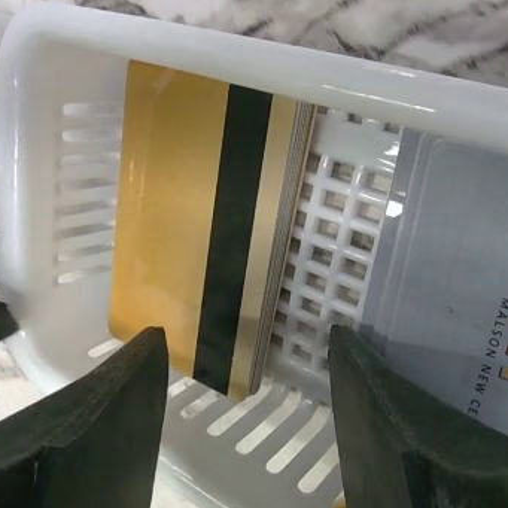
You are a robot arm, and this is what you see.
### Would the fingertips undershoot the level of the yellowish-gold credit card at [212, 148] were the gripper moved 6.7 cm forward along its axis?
No

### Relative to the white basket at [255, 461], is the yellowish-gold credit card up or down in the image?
up

